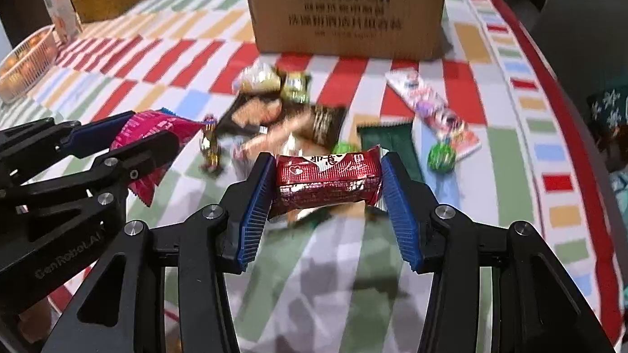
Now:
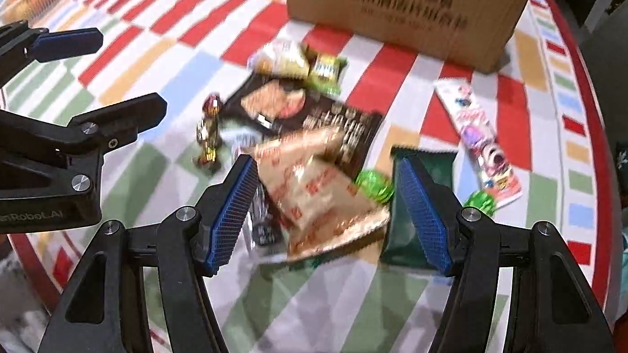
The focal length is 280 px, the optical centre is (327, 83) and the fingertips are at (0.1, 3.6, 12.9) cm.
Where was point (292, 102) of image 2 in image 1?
[272, 110]
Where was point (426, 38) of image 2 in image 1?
[371, 43]
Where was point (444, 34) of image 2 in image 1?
[385, 36]
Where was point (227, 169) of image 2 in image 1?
[228, 169]
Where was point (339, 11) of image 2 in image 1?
[298, 37]
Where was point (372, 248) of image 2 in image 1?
[358, 206]
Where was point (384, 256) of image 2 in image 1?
[370, 210]
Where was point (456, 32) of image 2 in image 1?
[394, 32]
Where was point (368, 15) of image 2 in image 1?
[321, 35]
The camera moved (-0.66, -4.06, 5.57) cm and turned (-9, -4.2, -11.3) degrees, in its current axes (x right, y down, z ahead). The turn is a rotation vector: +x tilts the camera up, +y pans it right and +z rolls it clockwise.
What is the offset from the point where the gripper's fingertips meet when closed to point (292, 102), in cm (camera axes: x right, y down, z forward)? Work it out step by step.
In image 1: (272, 110)
Lens distortion: small
With the camera's turn undone = (272, 110) rotated by (9, 4.2, 11.3) degrees = (293, 57)
Disparity in y = 57 - 102 = -45 px
Pixels from centre = 57 - 83 = -26 px
Depth = (focal length * move down - pixels from centre * move ahead) / disparity = (280 * (-4.06) - (-26) * 5.57) / (-45) = (-1136.8 - (-144.82)) / (-45) = -991.98 / (-45) = 22.0 cm
Right of the camera = (x - centre x) * depth / focal length = (292 - 327) * 22.0 / 280 = -2.8 cm
Down from the camera = (y - centre y) * depth / focal length = (102 - 83) * 22.0 / 280 = 1.5 cm
Offset = (right, down, depth) - fingertips = (-2.8, 1.5, 22.0) - (0.1, 3.6, 12.9) = (-2.9, -2.1, 9.1) cm
If I closed now, would that point be between the fingertips? no
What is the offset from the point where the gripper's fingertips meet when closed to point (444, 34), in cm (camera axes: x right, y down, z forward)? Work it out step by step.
In image 1: (385, 36)
Lens distortion: too large to triangulate
Depth by eye ~ 24.9 cm
Right of the camera ~ 11.2 cm
Down from the camera ~ -4.8 cm
Offset = (right, down, depth) - fingertips = (11.2, -4.8, 24.9) - (0.1, 3.6, 12.9) = (11.1, -8.4, 12.0) cm
If I closed now, would that point be between the fingertips? no
